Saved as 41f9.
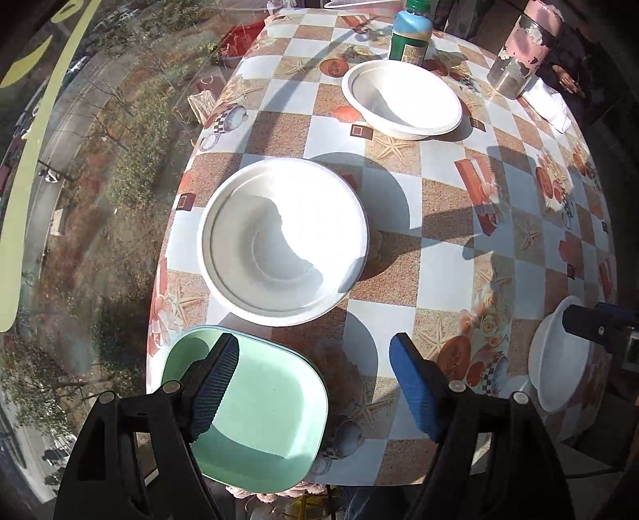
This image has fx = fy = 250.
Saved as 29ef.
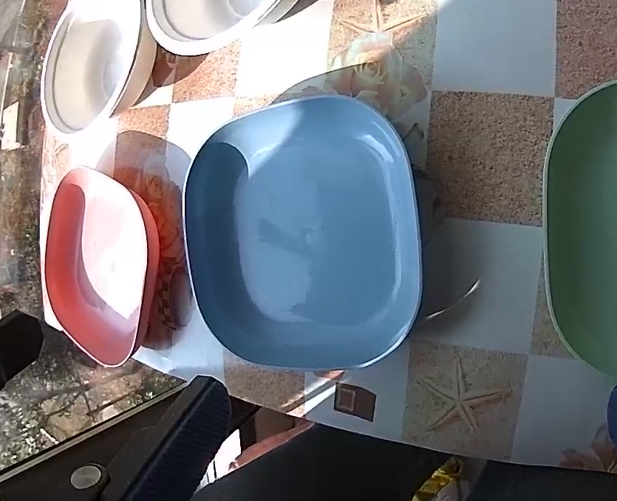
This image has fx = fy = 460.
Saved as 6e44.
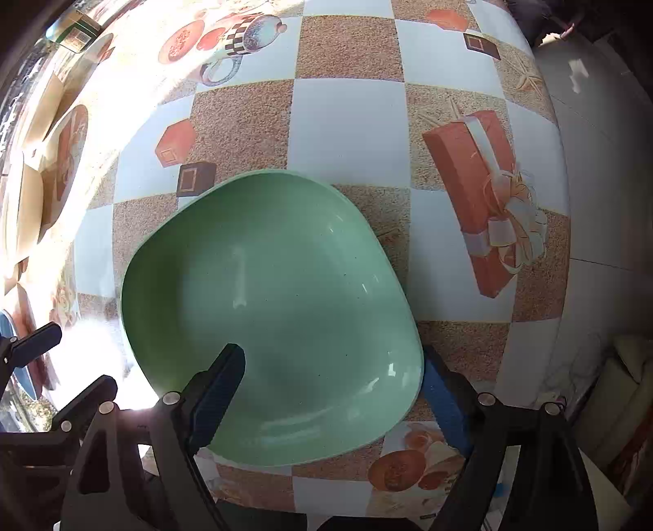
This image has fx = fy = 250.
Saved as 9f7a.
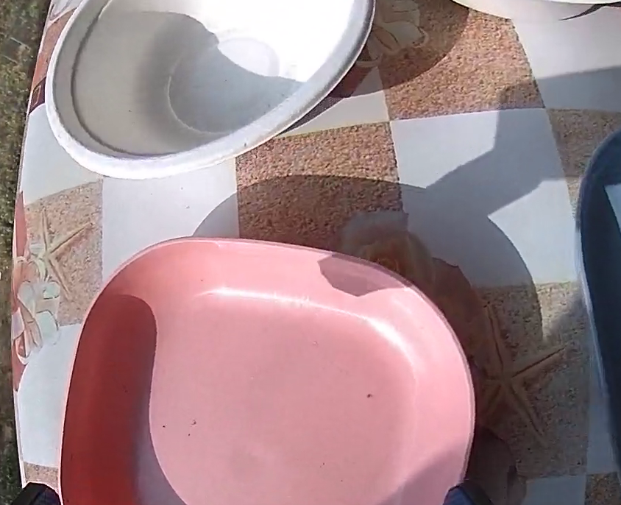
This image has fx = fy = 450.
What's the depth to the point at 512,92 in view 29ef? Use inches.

approx. 8.1 in

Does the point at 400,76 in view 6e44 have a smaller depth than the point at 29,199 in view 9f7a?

yes

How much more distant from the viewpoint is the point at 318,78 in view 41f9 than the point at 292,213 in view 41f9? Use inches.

approx. 1.4 in

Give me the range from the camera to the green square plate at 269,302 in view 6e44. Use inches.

approx. 4.7 in

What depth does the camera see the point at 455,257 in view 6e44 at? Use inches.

approx. 4.3 in

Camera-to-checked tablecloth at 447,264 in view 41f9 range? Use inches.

approx. 8.8 in

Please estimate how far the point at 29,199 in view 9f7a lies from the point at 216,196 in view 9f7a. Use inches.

approx. 5.3 in

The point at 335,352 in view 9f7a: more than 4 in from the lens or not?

yes

